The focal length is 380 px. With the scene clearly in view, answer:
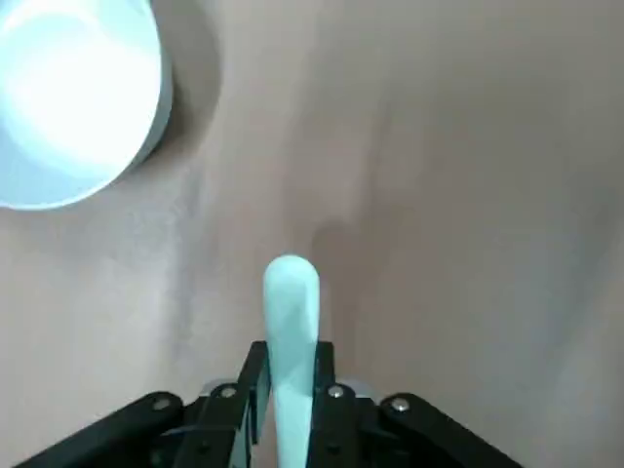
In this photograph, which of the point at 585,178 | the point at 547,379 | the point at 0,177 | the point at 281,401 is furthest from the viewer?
the point at 547,379

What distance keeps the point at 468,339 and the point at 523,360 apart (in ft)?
0.121

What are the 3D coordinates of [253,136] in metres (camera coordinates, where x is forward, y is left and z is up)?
(0.205, 0.032, 0.056)

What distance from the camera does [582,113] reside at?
0.666 feet

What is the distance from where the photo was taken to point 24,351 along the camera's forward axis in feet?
0.741

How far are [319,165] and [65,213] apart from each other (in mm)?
146

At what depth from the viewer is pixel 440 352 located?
22.6 cm

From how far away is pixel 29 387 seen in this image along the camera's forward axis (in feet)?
0.754

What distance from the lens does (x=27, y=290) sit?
220 mm

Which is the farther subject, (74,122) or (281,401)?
(74,122)

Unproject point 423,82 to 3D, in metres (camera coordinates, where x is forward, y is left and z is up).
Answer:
(0.200, -0.058, 0.084)

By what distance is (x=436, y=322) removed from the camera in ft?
0.731

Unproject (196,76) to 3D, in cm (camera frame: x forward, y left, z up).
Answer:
(19.9, 6.2, 8.6)

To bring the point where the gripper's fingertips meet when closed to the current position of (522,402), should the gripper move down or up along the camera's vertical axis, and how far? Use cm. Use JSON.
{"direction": "down", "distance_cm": 5.0}

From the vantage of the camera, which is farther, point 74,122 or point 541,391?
point 541,391

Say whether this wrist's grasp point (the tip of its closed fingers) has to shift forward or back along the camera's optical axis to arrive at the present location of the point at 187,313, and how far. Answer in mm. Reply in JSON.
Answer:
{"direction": "forward", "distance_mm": 66}

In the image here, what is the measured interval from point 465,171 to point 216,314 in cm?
16.3

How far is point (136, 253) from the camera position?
216 millimetres

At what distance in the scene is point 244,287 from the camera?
219mm

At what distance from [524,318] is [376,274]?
0.092 m

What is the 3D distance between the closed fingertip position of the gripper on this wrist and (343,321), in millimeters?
72

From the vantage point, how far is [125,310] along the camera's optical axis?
22.2 cm

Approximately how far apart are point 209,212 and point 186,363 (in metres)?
0.093

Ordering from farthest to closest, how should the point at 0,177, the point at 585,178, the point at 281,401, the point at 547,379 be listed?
the point at 547,379, the point at 585,178, the point at 0,177, the point at 281,401

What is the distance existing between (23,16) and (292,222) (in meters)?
0.170

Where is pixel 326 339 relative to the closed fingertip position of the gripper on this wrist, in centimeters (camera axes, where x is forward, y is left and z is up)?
(6.9, -1.6, -0.9)

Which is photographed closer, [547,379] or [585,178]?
[585,178]
